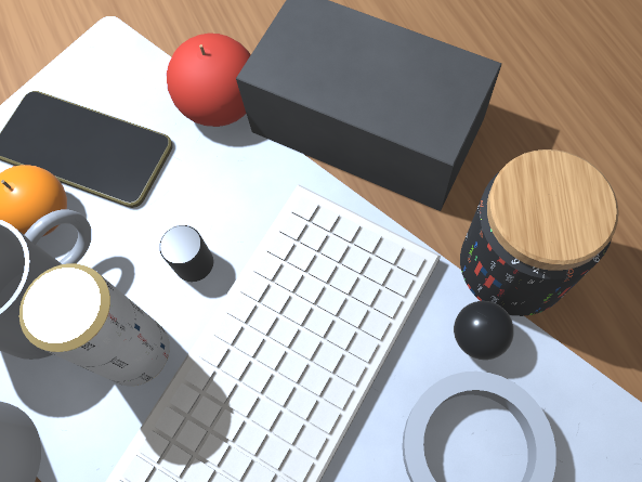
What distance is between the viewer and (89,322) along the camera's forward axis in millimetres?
369

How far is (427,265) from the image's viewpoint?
0.496m

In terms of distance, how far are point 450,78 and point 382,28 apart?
6.9 cm

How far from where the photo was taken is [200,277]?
1.680ft

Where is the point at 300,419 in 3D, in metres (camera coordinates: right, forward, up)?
(-0.015, 0.460, -0.127)

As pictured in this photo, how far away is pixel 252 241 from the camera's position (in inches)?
20.74

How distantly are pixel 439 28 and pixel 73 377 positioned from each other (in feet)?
1.429

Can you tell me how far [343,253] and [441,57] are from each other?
16.7 centimetres

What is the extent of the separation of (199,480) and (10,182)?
0.868 feet

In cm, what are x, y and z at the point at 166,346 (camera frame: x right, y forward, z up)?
(-11.6, 48.5, -7.9)

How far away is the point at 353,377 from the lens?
465mm

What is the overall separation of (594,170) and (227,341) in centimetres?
28.1

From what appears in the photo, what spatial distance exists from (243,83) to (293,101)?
0.146 ft

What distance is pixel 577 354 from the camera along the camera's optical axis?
0.479m

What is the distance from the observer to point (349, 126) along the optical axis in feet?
1.549

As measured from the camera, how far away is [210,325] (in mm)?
489

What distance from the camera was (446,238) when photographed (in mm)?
519

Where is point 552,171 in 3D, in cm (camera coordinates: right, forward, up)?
(14.7, 40.6, 4.4)
